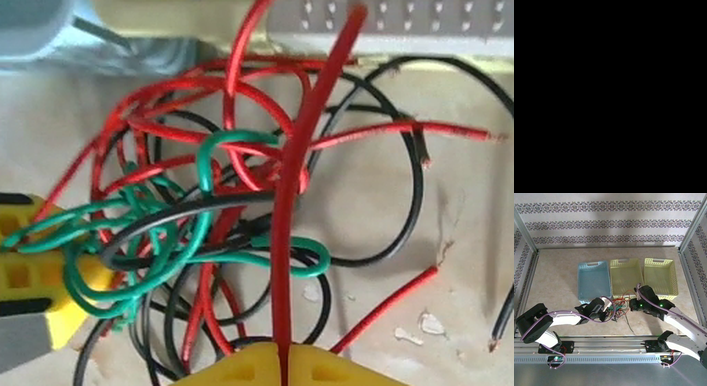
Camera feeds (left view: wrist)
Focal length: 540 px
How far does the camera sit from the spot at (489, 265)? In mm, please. approx. 187 millimeters
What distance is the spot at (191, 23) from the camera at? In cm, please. approx. 14.8 centimeters
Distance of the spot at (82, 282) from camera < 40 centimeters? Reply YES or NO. YES
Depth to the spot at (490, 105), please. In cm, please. approx. 18.9 centimeters
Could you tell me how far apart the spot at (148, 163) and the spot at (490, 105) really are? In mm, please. approx. 144 millimeters
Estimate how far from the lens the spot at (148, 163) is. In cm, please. approx. 24.3 centimeters
